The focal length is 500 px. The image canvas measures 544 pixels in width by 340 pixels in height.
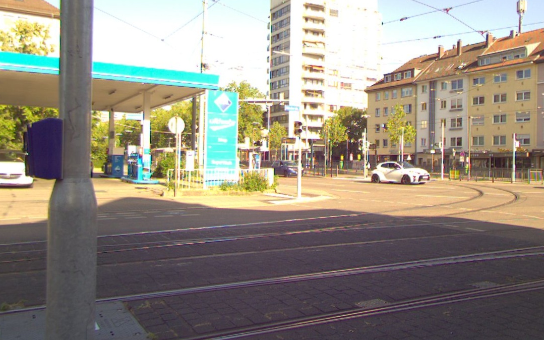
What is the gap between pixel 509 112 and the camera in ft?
214

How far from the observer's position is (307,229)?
31.0 ft

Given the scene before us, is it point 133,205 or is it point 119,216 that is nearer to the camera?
point 119,216

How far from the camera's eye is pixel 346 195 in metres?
18.9

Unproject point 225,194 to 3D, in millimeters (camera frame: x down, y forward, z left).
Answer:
(840, 17887, 1678)

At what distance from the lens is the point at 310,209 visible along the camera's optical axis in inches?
514

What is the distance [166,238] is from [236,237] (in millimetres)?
1164

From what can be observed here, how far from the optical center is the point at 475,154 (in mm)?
73105

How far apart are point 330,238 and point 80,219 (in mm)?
5925

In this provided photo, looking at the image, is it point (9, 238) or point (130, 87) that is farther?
point (130, 87)

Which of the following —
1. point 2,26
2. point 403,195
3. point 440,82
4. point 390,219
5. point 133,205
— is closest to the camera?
point 390,219

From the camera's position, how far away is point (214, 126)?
19.8 meters

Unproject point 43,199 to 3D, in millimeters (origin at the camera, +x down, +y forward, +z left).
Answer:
(844, 15281, 6906)

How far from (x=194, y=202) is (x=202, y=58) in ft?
61.1

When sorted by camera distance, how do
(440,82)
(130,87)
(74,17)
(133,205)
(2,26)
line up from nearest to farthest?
(74,17) < (133,205) < (130,87) < (2,26) < (440,82)

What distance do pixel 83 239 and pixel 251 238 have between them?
2664mm

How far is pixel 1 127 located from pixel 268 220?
43.2 metres

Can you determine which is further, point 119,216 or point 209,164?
point 209,164

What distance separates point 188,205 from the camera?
49.4 feet

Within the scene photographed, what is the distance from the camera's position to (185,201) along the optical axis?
16001mm

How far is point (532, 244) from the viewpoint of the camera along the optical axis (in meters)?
7.88

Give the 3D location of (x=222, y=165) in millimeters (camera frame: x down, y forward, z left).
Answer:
(-194, 19912, 1999)

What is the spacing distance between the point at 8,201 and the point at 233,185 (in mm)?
7642
